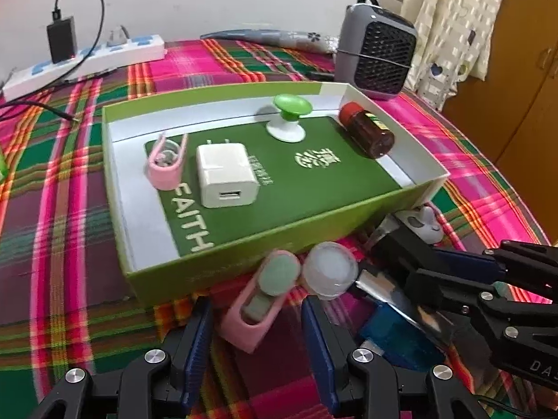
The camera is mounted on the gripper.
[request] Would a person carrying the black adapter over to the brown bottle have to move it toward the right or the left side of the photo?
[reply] right
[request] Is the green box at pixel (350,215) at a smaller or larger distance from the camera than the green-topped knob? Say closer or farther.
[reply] closer
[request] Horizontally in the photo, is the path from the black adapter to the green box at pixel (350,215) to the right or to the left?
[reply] right
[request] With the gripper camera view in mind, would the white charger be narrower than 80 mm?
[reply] Yes
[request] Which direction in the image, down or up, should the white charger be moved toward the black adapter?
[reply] up
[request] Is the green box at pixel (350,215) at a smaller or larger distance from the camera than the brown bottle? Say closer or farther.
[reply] closer
